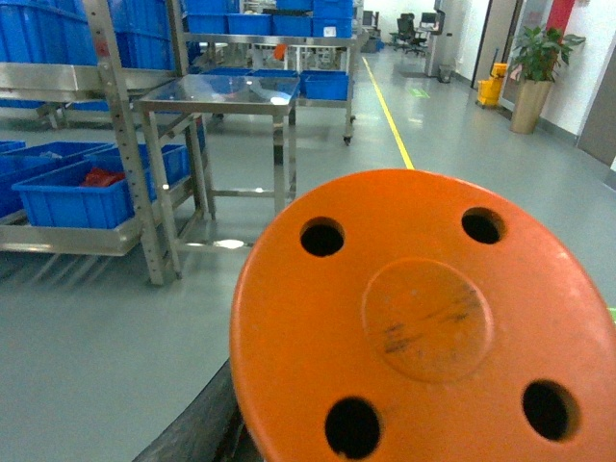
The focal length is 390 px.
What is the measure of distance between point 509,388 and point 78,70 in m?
1.388

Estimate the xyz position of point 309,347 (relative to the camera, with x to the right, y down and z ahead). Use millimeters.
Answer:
(-1, 20, 72)

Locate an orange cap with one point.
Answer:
(423, 322)

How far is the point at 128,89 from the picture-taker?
4.441 ft

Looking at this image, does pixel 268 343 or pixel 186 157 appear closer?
pixel 268 343

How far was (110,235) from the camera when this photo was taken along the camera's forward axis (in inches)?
55.32

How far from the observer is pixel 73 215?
140.5 cm

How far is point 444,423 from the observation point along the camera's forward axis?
65mm

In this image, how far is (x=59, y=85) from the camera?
3.686 feet

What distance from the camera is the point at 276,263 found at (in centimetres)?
8.1

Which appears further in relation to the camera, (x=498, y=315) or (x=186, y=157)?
(x=186, y=157)

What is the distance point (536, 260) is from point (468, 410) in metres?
0.034

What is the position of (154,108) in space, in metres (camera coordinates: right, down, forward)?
(-0.558, -0.456, 1.342)

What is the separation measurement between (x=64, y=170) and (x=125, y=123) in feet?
1.668

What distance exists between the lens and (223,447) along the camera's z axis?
73 millimetres

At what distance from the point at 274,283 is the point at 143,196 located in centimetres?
154.9

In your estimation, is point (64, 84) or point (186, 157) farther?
point (186, 157)

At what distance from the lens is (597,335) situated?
2.77 inches
